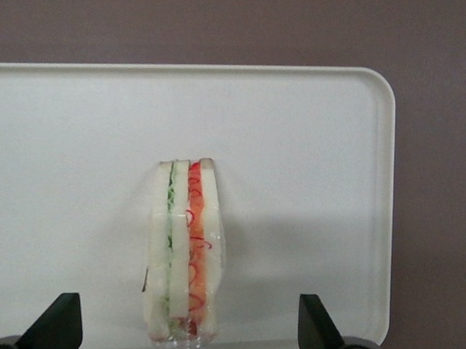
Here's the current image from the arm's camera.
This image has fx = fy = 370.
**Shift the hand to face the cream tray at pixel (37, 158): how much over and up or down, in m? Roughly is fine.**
left by 0.14, up by 0.05

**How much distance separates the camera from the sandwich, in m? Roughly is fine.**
0.26

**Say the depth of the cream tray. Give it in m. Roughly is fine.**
0.31

